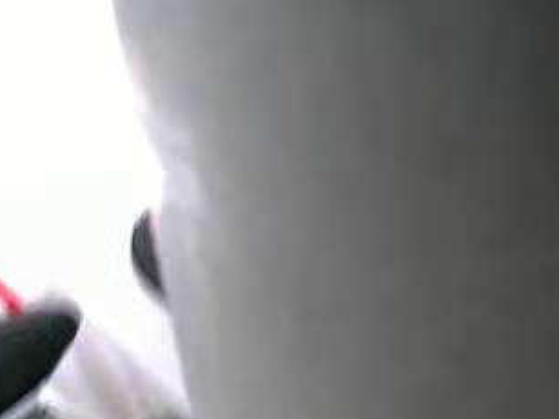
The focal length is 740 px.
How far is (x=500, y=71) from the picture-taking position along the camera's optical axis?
4.6cm

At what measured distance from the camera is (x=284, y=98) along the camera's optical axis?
5.1 cm

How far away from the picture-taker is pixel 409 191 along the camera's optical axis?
1.95 inches

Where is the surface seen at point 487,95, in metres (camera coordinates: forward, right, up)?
(0.047, 0.013, 0.007)

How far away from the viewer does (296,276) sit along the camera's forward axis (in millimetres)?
54

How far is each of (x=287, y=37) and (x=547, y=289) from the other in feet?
0.080

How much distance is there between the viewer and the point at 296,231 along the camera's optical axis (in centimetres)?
5.4

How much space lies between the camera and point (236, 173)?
55mm

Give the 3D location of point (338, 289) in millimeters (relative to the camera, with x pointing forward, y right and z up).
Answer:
(53, 4, -6)

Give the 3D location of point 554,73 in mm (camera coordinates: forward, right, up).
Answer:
(46, 18, 9)

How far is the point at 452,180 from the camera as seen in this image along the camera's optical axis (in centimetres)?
4.8

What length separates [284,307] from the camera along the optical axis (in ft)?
0.183

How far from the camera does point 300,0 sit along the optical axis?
4.9cm

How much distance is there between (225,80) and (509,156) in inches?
0.80
